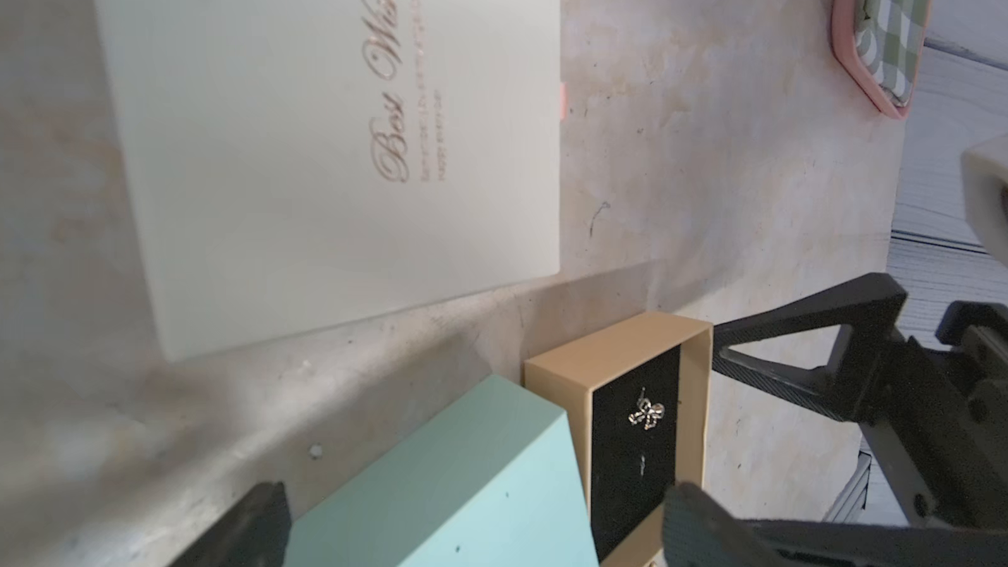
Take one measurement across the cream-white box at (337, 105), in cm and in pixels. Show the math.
True size ≈ 9.0 cm
Opposite edges: (114, 105), (559, 105)
Apparent size = 559 - 114 = 445 px
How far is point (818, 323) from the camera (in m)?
0.171
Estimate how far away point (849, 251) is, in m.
0.415
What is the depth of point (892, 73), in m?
0.372
